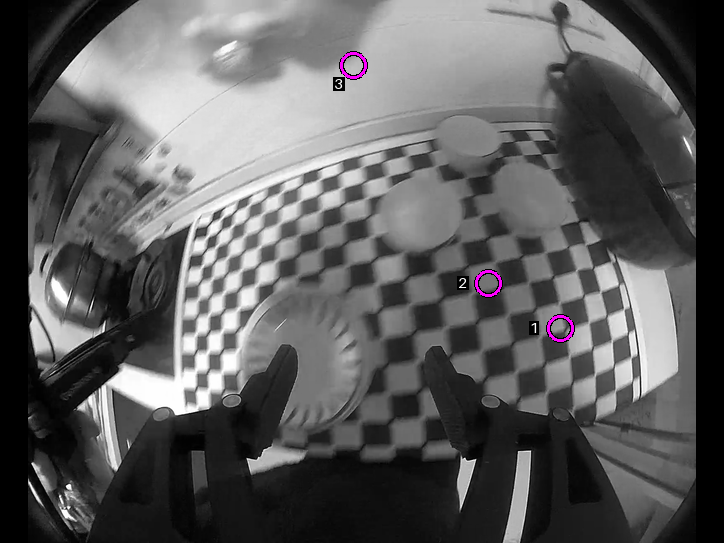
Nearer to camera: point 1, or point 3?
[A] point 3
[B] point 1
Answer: [B] point 1
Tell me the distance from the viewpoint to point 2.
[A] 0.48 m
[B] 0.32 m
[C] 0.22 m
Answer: [B] 0.32 m
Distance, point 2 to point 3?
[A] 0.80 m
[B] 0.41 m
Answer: [B] 0.41 m
